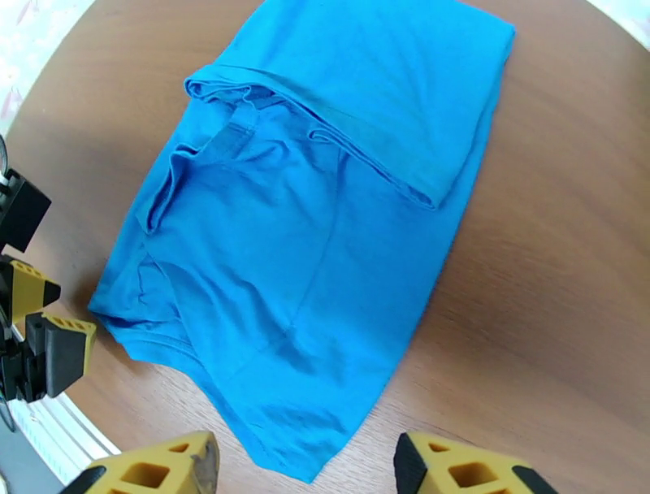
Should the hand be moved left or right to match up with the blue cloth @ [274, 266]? I'd say left.
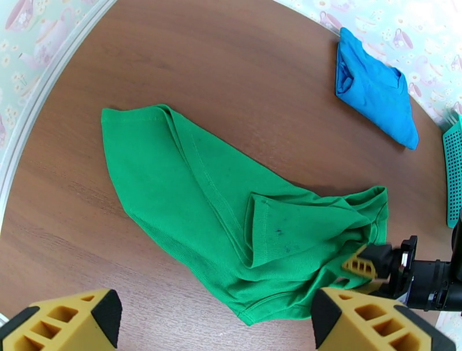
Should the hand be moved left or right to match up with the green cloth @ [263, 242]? I'd say right.
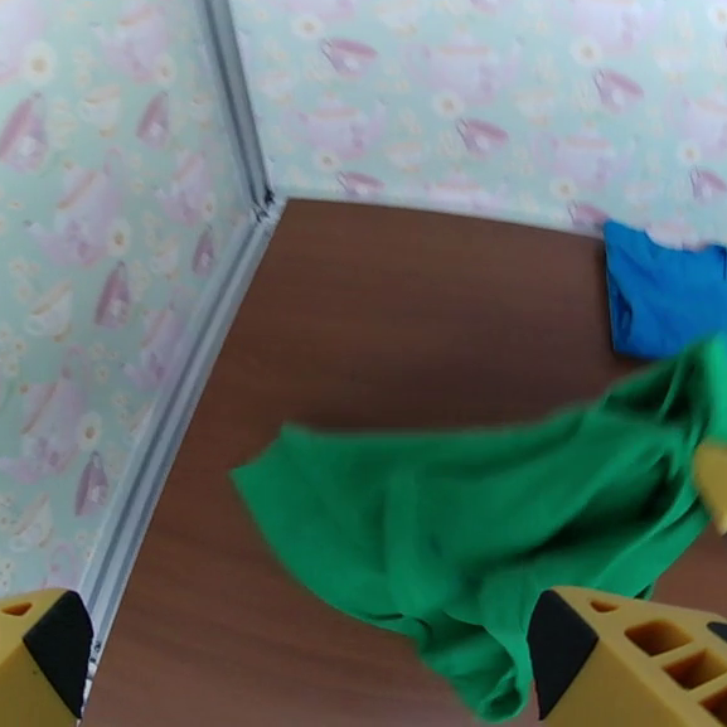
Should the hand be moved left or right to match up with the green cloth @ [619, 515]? I'd say right.
